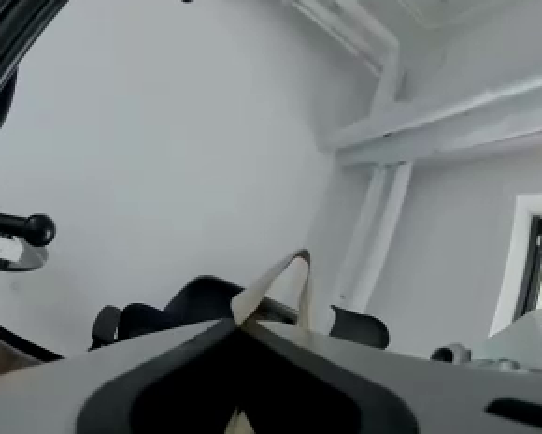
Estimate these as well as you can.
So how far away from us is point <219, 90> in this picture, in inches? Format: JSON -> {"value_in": 65.7}
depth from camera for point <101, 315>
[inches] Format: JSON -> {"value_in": 37.6}
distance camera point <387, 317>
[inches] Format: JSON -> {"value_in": 58.1}
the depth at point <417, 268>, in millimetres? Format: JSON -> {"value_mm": 1470}
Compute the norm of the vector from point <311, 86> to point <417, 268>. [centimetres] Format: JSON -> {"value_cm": 141.1}
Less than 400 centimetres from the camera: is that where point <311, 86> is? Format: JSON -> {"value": true}
